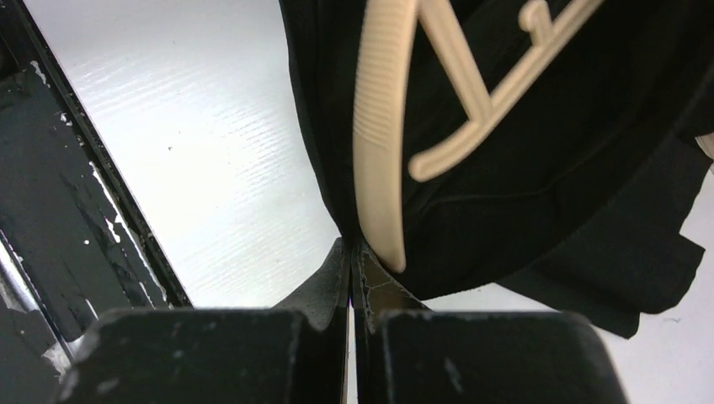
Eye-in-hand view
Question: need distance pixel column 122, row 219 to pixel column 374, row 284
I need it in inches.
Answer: About 7.7 inches

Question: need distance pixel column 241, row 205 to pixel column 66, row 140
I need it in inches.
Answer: About 4.3 inches

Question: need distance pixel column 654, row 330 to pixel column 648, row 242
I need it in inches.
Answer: About 2.7 inches

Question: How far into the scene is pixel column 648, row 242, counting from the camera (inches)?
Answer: About 11.0 inches

